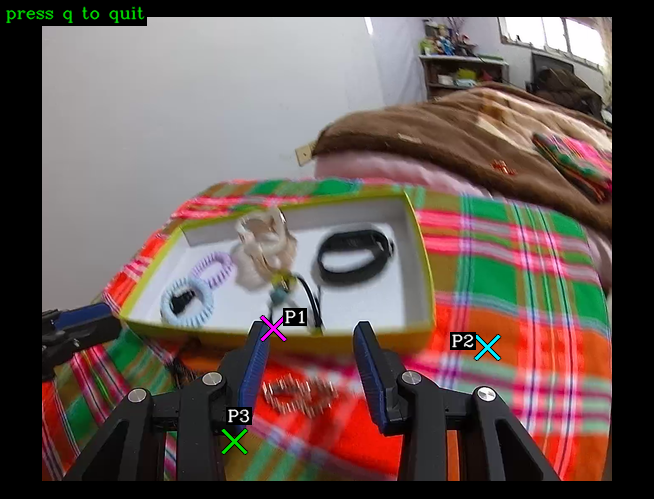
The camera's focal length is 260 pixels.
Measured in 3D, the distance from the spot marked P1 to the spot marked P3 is 9.1 centimeters.
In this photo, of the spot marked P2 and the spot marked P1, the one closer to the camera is the spot marked P2.
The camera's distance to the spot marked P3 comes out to 12.4 centimeters.
